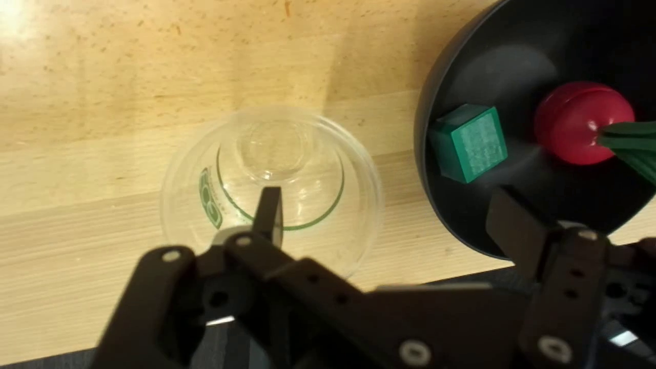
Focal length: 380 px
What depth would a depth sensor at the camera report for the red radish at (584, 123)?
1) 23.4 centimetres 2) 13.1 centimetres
1)
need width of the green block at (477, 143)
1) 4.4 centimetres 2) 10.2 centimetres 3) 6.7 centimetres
1)
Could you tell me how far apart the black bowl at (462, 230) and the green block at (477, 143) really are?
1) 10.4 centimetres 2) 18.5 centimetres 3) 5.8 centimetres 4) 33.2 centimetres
3)
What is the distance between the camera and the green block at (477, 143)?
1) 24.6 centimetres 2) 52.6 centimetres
1)
